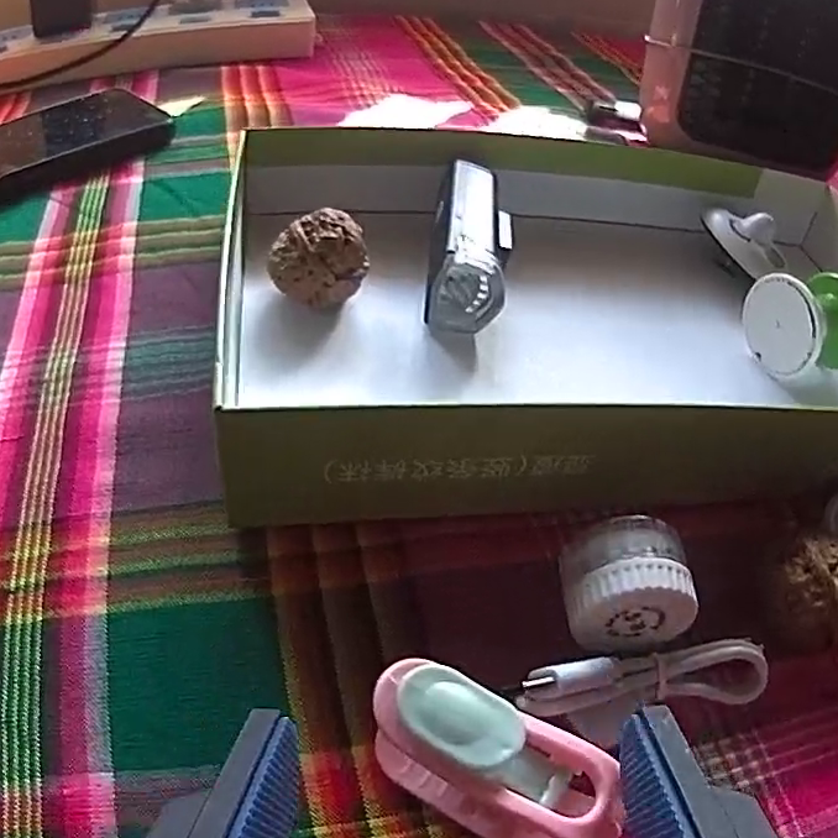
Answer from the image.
Q: If a curtain were drawn across the photo starting from the left edge, would the white power strip be hidden before the centre is?
A: no
B: yes
A: B: yes
Q: If the white power strip were knocked straight sideways toward the closer of the photo's left and right edges, which edge would it head for, right or left?
A: right
B: left
A: B: left
Q: A robot ignoring depth compares the image sizes of the wrinkled brown nut at (317, 262) and the white power strip. Would it underestimate or overestimate the true size of the wrinkled brown nut at (317, 262) relative to the white power strip?
A: overestimate
B: underestimate
A: A: overestimate
Q: Moving at the same steady speed straight from the camera, which could the gripper reach last, the white power strip or the wrinkled brown nut at (317, 262)?
A: the wrinkled brown nut
B: the white power strip
A: B: the white power strip
